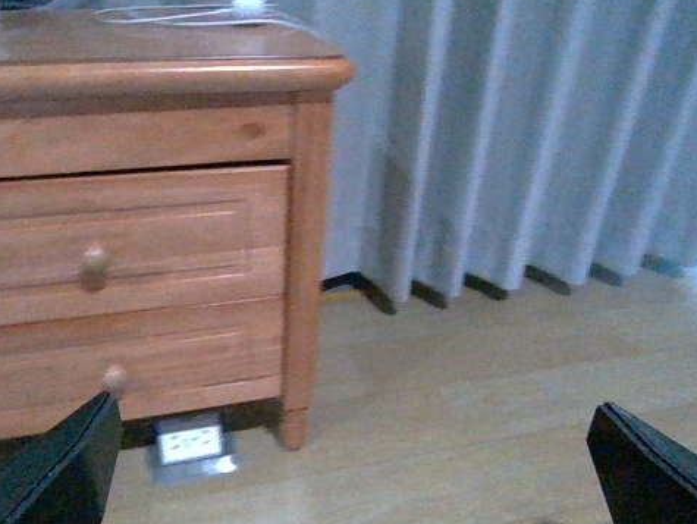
distance camera the spot at column 281, row 225
(in cm)
56.0 cm
Where along the depth axis is the nightstand at column 82, row 245, counting from the camera (cm)?
49.8 cm
The spot at column 655, row 332 to the nightstand at column 82, row 245, how far (cm)?
96.7 cm
Compute the depth of the spot at column 655, row 332 in camera coordinates. (in cm)
106.5 cm
Does the spot at column 40, row 209 or the spot at column 442, row 3 sit farther from the camera?
the spot at column 442, row 3
